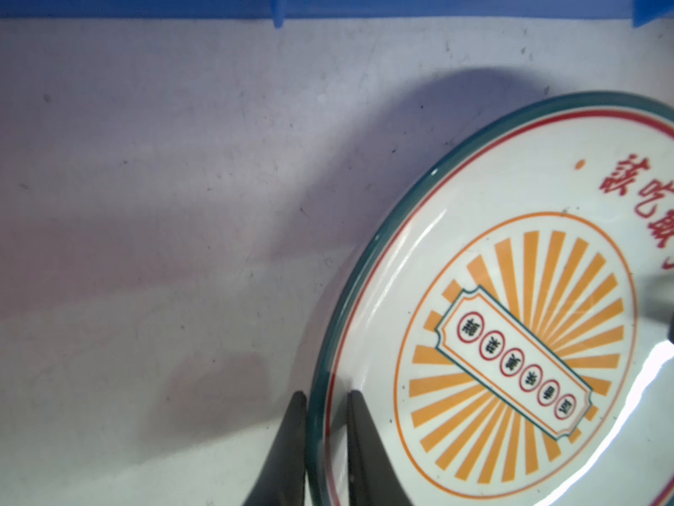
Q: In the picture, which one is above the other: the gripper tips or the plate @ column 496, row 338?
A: the plate @ column 496, row 338
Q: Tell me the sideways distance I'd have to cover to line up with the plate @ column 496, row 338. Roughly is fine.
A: 7 centimeters right
